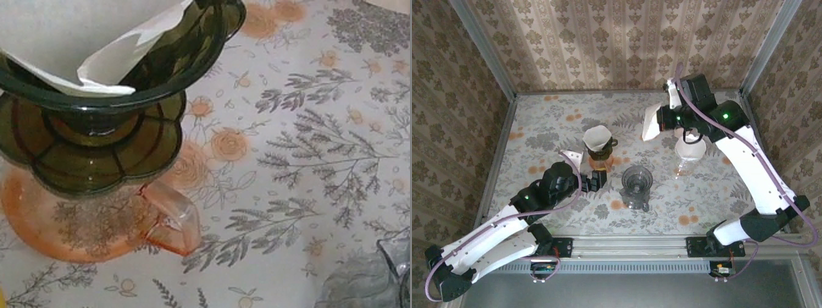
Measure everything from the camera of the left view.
How far must the jaws travel forward to reach the level of the green dripper at (x=101, y=97)?
[1] 6.4 inches
[2] 3.2 inches
[3] 9.1 inches
[4] 4.5 inches
2

How far the fingers are from the orange cup at (x=101, y=219)?
[1] 35.7 inches
[2] 17.9 inches
[3] 9.0 inches
[4] 4.5 inches
3

To get my fingers lined up with the green dripper at (x=101, y=97), which way and how far do I move sideways?
[1] 1.9 inches right
[2] 1.9 inches left
2

Up or down, in the image from the gripper's camera, to point the fingers at the green dripper at (x=101, y=97)?
[1] down
[2] up
2

